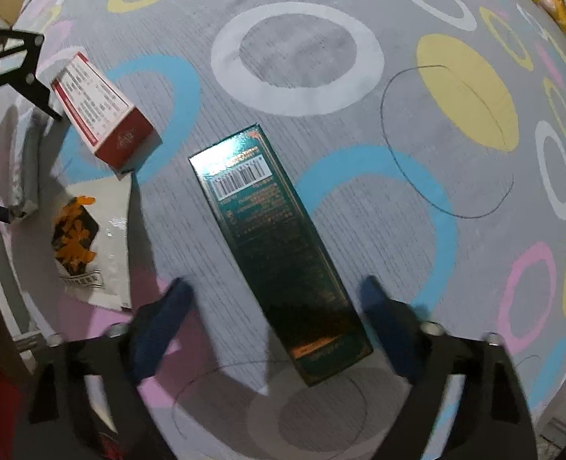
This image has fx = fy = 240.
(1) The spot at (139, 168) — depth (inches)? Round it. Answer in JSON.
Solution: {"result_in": 5}
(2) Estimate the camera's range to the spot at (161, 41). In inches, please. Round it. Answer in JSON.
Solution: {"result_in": 5}
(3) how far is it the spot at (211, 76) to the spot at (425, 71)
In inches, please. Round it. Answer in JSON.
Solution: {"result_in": 6}
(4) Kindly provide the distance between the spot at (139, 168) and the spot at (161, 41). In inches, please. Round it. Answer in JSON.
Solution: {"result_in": 4}
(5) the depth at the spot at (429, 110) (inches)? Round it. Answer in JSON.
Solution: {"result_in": 5}
